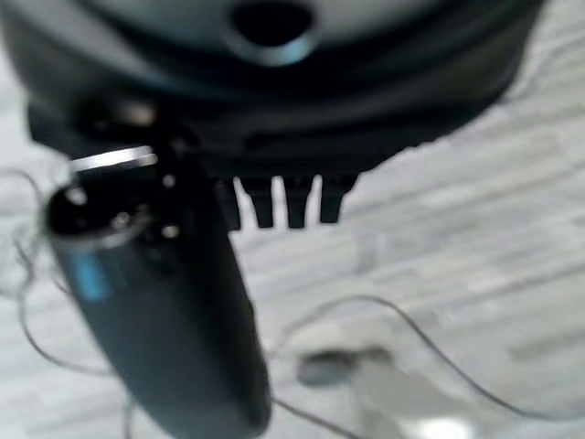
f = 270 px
Which one is closer to the lens, the point at (78, 384) or the point at (379, 157), in this image? Reply in plain English.
Between the point at (78, 384) and the point at (379, 157), the lens is nearest to the point at (379, 157).
Is the point at (227, 201) in excess of 59 millimetres from the lens? Answer yes or no.
yes
what is distance between the point at (379, 157) and the point at (248, 421)
Report lengths in mm. A rough figure will do. Reply in plain English.
As the crow flies, the point at (379, 157) to the point at (248, 421) is 79 millimetres.
how far away is the point at (367, 92) from the camera in this shot
Report lengths in mm. A rough figure will do. Reply in plain English.
The depth of the point at (367, 92) is 54 millimetres.
What distance separates the point at (248, 421) from the camera (mm)? A rough figure will do. Reply in plain English.
From the lens, the point at (248, 421) is about 76 millimetres away.
Can you tell how far the point at (385, 203) is from the camera (mm)? A rough figure will do. Reply in plain English.
The distance from the camera to the point at (385, 203) is 684 millimetres.
The point at (100, 293) — depth (mm)? A rough figure will do. Reply in plain English.
The distance between the lens and the point at (100, 293) is 48 millimetres.
The point at (100, 293) from the point at (367, 92), distance (mm)? A rough figure will do. Reply in plain English.
The segment joining the point at (100, 293) and the point at (367, 92) has a length of 61 millimetres.
